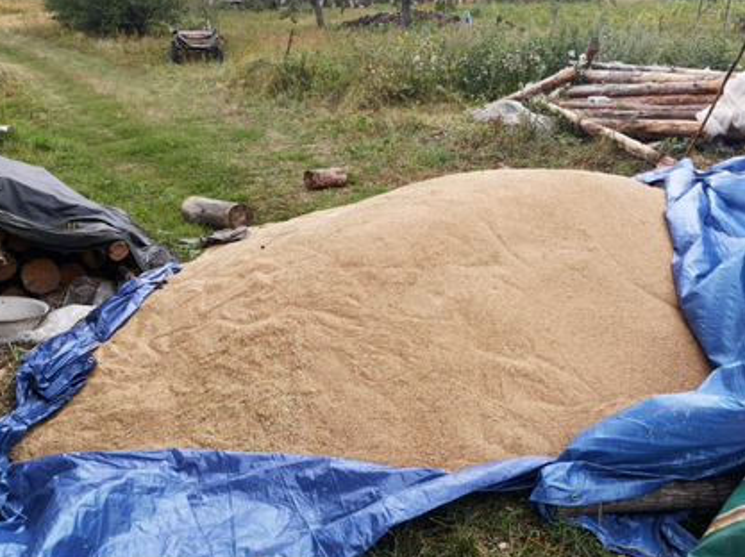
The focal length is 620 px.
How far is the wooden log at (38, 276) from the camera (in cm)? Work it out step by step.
Edge pixels: (20, 276), (61, 276)
True span ~ 27.4 cm
Span in pixels = 61 - 20 = 41 px
Distance = focal length * true span / span in pixels = 620 * 27.4 / 41 = 414.3 cm
